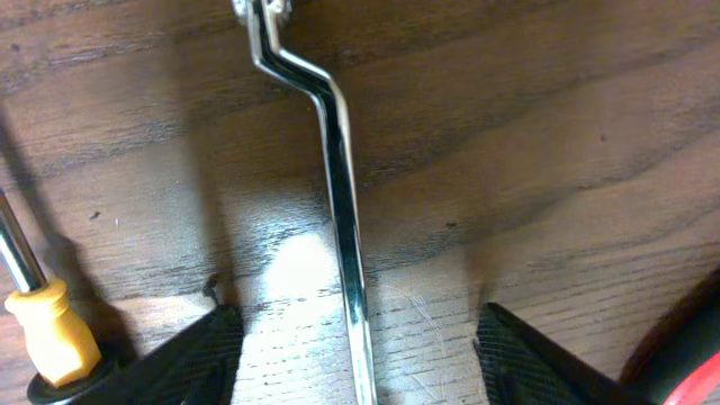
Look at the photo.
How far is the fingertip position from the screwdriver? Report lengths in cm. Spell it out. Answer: seven centimetres
